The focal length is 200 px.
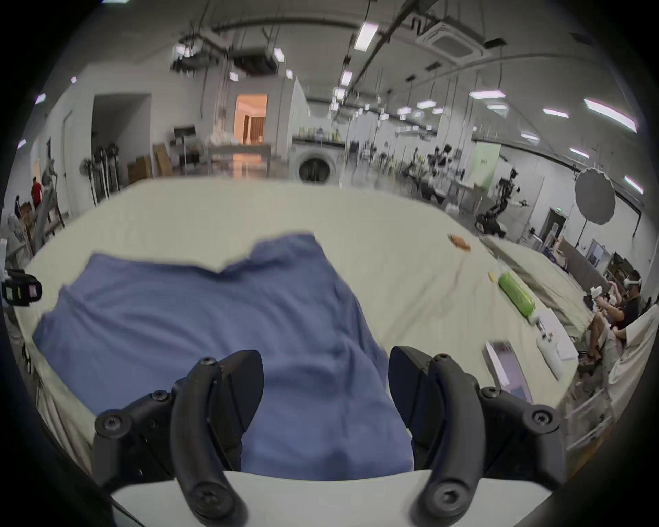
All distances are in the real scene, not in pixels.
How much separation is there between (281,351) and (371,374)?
119 millimetres

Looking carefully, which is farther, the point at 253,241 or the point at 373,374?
the point at 253,241

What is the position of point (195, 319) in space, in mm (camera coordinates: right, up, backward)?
(-200, -83, -238)

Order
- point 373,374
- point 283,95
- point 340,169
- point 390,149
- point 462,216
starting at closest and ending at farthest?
point 373,374, point 340,169, point 462,216, point 283,95, point 390,149

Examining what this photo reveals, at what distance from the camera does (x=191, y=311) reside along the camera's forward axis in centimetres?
24.8

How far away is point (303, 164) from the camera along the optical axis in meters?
1.97

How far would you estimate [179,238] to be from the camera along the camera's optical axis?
15.41 inches

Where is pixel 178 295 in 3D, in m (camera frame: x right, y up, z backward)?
(-0.255, -0.053, -0.263)

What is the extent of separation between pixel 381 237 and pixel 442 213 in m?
0.73

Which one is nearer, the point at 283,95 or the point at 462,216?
the point at 462,216

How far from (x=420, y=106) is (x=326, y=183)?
773.0 cm

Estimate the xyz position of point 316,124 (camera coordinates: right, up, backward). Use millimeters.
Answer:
(-529, 5502, -6388)

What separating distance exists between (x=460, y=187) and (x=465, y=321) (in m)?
5.21

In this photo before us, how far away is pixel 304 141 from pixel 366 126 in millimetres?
6498

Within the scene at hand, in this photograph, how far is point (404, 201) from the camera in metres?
1.00

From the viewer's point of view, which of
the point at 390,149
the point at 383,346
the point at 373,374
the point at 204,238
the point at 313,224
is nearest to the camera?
the point at 373,374

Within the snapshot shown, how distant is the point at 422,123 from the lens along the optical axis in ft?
20.14

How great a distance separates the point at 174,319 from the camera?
0.746ft

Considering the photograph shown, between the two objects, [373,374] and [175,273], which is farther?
[175,273]

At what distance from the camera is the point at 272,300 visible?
301 mm

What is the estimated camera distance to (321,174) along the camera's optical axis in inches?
82.44

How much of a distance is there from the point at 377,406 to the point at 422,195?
16.601ft

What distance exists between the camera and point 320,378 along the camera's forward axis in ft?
0.70
